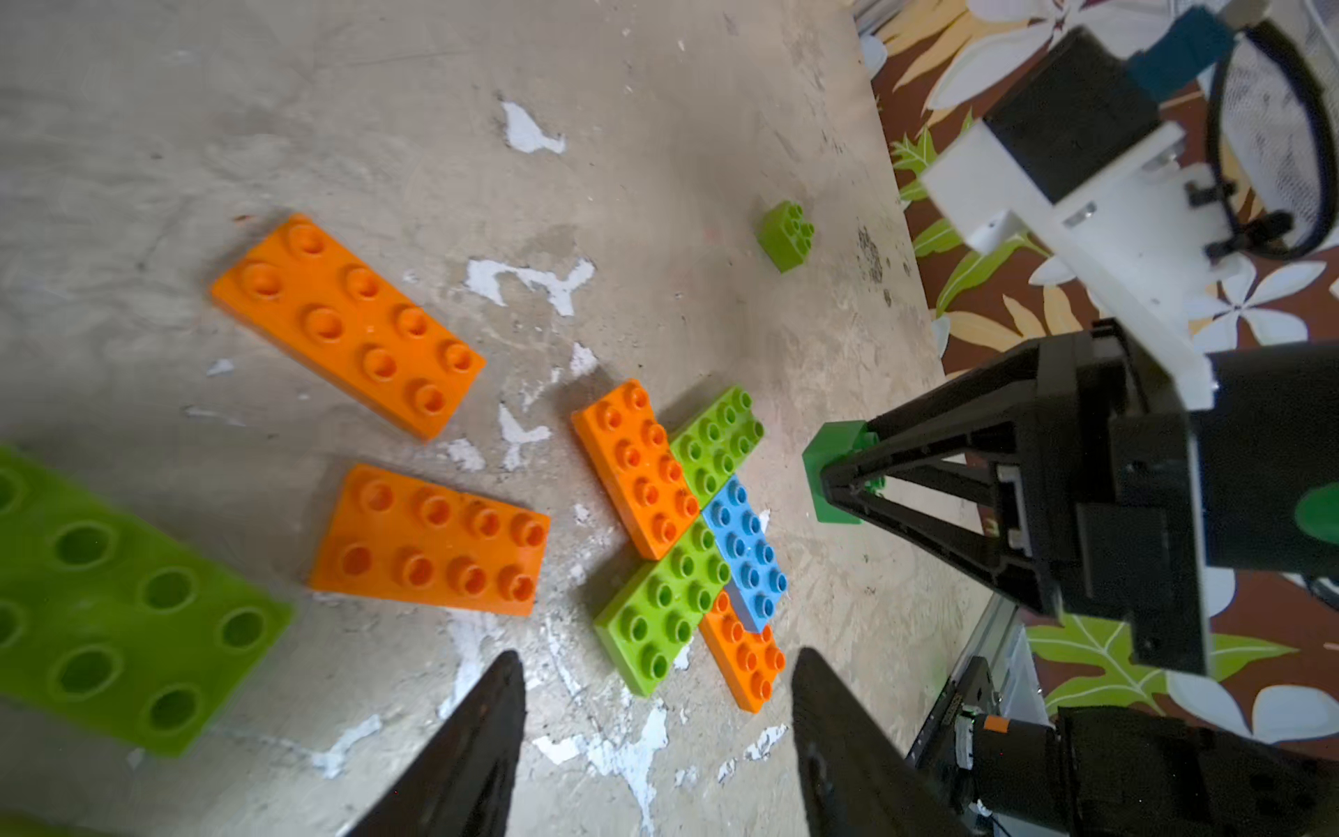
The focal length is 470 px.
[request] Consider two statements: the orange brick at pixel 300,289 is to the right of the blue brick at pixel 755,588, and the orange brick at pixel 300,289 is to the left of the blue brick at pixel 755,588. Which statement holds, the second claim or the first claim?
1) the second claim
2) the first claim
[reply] 1)
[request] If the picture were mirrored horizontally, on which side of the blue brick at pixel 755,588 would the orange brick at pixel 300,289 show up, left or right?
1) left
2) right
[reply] 2)
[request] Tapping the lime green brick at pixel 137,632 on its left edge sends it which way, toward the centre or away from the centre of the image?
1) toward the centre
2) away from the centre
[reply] 1)
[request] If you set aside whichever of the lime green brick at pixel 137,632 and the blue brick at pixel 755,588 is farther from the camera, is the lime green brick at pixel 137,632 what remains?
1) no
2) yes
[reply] 2)
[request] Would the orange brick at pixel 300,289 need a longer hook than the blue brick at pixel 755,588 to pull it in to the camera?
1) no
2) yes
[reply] 1)
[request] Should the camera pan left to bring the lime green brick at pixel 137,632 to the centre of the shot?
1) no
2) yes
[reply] 2)
